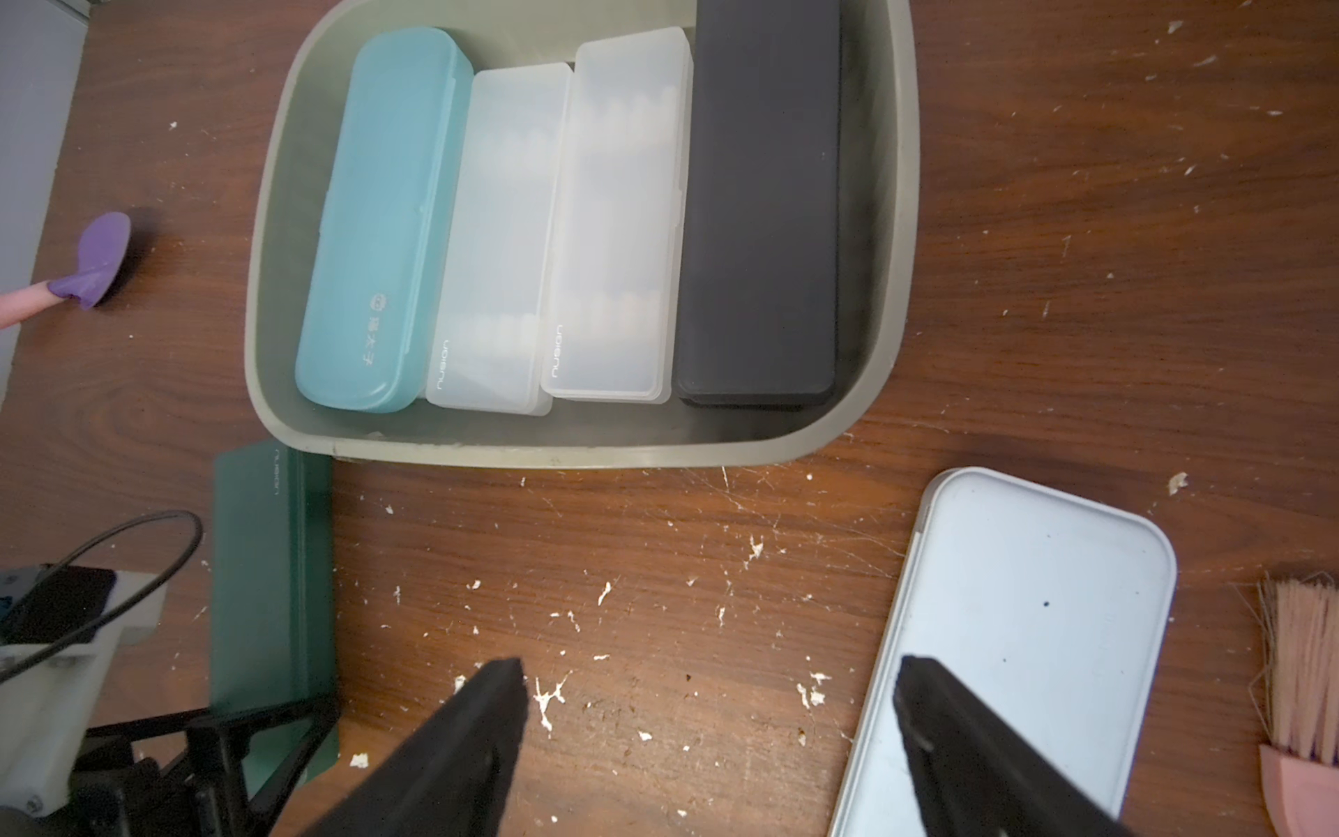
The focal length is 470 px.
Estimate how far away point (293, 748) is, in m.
0.265
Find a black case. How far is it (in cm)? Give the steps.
Location: (755, 338)
Opposite edges: (686, 201), (837, 203)
Size in pixels = √((837 − 686)² + (203 − 201)²) = 151 px
True size ≈ 7.0 cm
Depth = focal length × true size ÷ size in pixels = 470 × 7.0 ÷ 151 = 21.8 cm
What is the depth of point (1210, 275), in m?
0.212
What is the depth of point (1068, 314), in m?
0.224
